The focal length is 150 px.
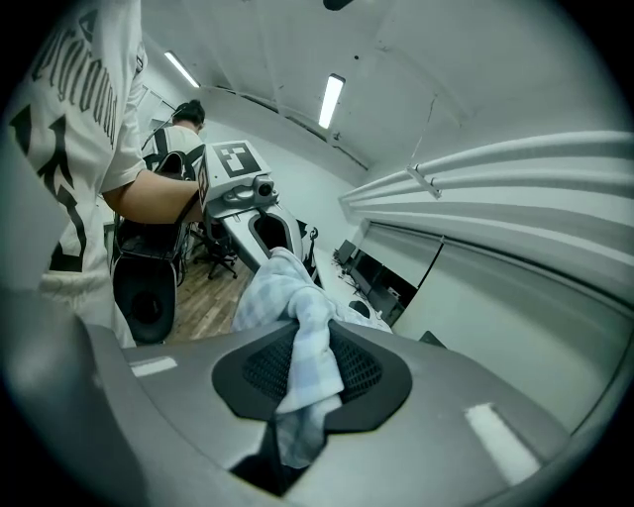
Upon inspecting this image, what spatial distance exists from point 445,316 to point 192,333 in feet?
7.404

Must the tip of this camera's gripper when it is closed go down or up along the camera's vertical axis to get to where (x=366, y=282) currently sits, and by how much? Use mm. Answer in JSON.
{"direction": "down", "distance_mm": 345}

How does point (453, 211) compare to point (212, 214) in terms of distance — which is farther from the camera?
point (453, 211)

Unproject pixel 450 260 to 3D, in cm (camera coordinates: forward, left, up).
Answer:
(117.9, -129.8, -12.3)

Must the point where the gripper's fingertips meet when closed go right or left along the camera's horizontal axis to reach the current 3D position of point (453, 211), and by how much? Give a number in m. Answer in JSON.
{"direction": "right", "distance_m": 1.269}

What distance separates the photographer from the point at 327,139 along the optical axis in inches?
129.32

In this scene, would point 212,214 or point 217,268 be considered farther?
point 217,268

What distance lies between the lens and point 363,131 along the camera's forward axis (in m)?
2.495

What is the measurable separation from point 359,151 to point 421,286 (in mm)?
3393

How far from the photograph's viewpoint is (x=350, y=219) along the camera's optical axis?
3.733m

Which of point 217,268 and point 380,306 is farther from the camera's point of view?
point 217,268

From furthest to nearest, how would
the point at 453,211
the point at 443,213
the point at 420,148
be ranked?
the point at 420,148 → the point at 443,213 → the point at 453,211

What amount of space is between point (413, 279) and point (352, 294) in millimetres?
744

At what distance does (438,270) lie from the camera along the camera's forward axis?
127.0 cm

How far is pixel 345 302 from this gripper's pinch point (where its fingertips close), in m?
1.374

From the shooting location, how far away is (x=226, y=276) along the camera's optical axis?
2.072 m

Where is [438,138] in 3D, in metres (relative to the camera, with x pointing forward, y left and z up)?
(1.410, -1.635, 1.493)

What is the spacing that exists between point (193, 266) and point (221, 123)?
373.2cm

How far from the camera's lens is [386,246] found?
7.483ft

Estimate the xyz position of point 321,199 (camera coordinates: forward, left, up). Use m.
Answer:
(3.612, -0.102, 1.216)

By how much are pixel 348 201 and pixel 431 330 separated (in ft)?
9.922

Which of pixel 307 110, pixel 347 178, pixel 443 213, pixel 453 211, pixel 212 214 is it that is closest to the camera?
pixel 212 214

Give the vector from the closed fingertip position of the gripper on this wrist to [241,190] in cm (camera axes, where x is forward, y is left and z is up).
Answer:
(6.4, 8.9, 12.6)

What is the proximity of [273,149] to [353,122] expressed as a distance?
1947 mm

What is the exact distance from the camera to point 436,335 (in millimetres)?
999

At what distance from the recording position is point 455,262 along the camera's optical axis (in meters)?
1.119

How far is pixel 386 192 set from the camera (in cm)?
176.9
